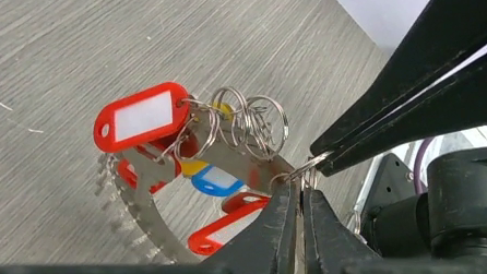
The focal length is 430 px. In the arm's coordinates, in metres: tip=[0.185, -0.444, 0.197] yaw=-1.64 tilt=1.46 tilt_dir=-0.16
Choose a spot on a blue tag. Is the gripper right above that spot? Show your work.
Blue tag: at (212, 181)
Where the gripper would land: (297, 194)
Offset right in the image: about -0.014 m
Offset up in the image: about 0.017 m
Image right, in the arm's axes = (cos(yaw), sin(yaw)) = (cos(-1.64), sin(-1.64)) = (-0.069, -0.998)
Image up, in the arm's axes = (-sin(yaw), cos(yaw)) = (0.998, -0.069)
Move = offset right * image right + offset up * image up = -0.014 * (-0.069, -0.998) + 0.017 * (0.998, -0.069) = (0.018, 0.013) m
Target = tip + move = (0.185, -0.444) + (0.018, 0.013) = (0.203, -0.431) m
Distance to move = sqrt(0.018^2 + 0.013^2) = 0.022 m
Lined up (within 0.02 m)? 0.022 >= 0.02, so no
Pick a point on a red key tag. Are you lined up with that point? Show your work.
Red key tag: at (154, 114)
Where the gripper would land: (297, 194)
Offset right in the image: about -0.045 m
Offset up in the image: about 0.034 m
Image right, in the arm's axes = (cos(yaw), sin(yaw)) = (cos(-1.64), sin(-1.64)) = (-0.069, -0.998)
Image up, in the arm's axes = (-sin(yaw), cos(yaw)) = (0.998, -0.069)
Move = offset right * image right + offset up * image up = -0.045 * (-0.069, -0.998) + 0.034 * (0.998, -0.069) = (0.037, 0.043) m
Target = tip + move = (0.185, -0.444) + (0.037, 0.043) = (0.222, -0.401) m
Distance to move = sqrt(0.037^2 + 0.043^2) = 0.057 m
Lined up (within 0.02 m)? 0.057 >= 0.02, so no
